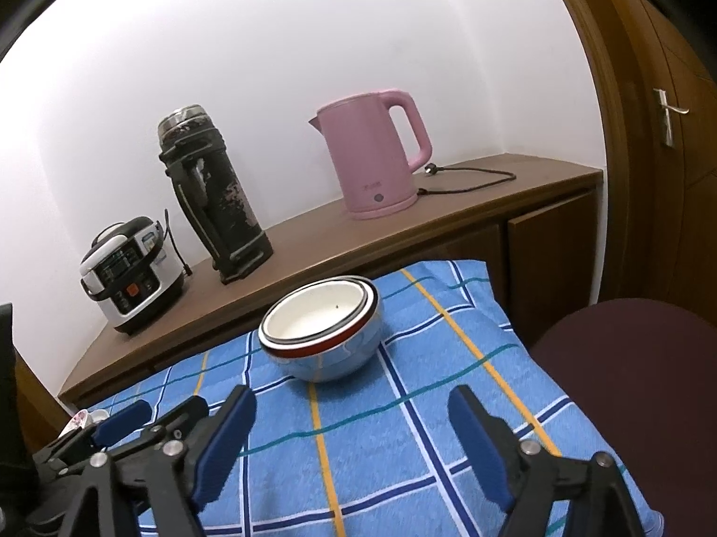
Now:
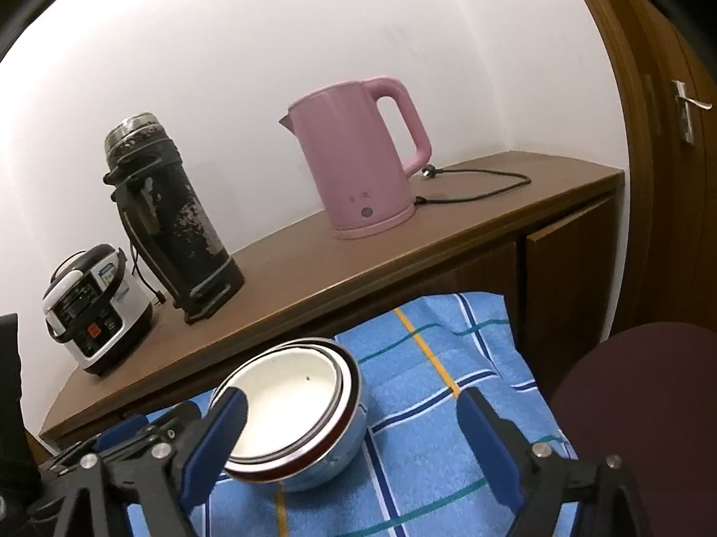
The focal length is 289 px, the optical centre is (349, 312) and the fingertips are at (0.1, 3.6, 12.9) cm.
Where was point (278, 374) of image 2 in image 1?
[313, 304]
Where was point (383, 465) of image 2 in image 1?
[393, 363]
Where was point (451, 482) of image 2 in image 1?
[444, 371]
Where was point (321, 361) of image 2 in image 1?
[350, 288]
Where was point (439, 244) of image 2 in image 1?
[434, 222]
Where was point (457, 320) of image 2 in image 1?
[448, 278]
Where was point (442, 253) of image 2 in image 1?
[436, 229]
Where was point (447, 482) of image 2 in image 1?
[441, 372]
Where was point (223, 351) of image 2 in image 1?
[256, 302]
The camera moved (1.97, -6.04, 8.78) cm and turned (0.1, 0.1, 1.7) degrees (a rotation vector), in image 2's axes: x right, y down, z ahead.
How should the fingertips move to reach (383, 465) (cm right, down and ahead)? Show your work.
In image 1: (393, 363)
Lens distortion: too large to triangulate
Depth ≈ 18.4 cm
Right of the camera ≈ 2.4 cm
Down from the camera ≈ 10.9 cm
From the fingertips = (right, down, depth) − fingertips = (2.4, 10.9, 18.4) − (0.1, 3.6, 12.9) = (2.3, 7.3, 5.5) cm
If I closed now, would that point be between the fingertips? no
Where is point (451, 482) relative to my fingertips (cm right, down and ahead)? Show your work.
In image 1: (444, 371)
Lens distortion: too large to triangulate
Depth ≈ 15.5 cm
Right of the camera ≈ 6.6 cm
Down from the camera ≈ 11.0 cm
From the fingertips = (right, down, depth) − fingertips = (6.6, 11.0, 15.5) − (0.1, 3.6, 12.9) = (6.5, 7.4, 2.6) cm
If I closed now, would that point be between the fingertips? no
